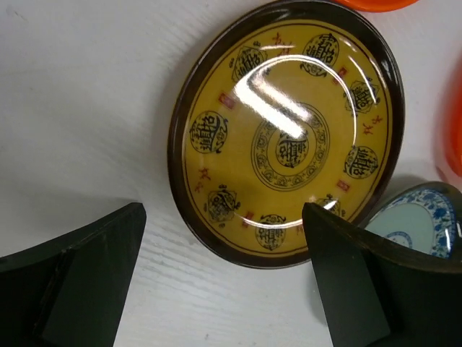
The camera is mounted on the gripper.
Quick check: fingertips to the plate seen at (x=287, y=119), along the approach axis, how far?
0.049 m
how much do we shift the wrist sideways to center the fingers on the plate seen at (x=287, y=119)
0.038 m to the right
